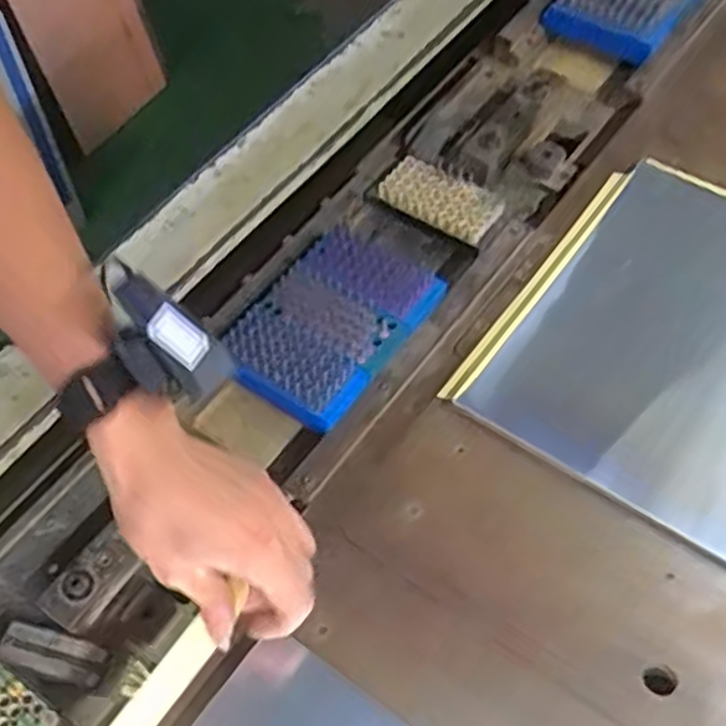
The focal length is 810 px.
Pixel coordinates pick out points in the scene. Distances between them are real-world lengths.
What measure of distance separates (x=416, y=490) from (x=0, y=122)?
35.4 cm

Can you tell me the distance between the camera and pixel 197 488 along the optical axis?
41.3 centimetres

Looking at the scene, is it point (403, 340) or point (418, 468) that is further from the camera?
point (403, 340)

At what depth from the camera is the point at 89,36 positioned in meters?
1.889

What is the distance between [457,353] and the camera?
2.198 ft

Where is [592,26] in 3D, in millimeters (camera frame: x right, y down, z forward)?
(228, -337, 903)

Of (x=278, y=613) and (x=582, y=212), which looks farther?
(x=582, y=212)

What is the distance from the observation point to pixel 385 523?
56.8 centimetres

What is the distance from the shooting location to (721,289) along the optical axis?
2.422 ft

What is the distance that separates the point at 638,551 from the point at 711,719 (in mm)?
113

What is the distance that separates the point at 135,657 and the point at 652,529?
1.202 ft

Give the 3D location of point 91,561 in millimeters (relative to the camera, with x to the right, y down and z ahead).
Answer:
(-186, 136, 528)

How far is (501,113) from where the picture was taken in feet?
2.785

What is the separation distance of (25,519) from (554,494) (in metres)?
0.385

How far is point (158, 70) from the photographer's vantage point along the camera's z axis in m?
1.958

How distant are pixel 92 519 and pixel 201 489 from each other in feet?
0.573

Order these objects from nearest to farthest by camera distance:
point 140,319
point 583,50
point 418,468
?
point 140,319 < point 418,468 < point 583,50

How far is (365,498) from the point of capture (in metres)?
0.578

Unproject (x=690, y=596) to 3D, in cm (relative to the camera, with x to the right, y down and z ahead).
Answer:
(21.5, 15.6, 55.1)

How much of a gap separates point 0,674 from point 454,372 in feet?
1.305

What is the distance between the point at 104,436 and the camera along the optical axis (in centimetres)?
40.5

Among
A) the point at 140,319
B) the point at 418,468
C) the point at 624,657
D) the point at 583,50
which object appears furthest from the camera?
the point at 583,50

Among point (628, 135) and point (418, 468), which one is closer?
point (418, 468)
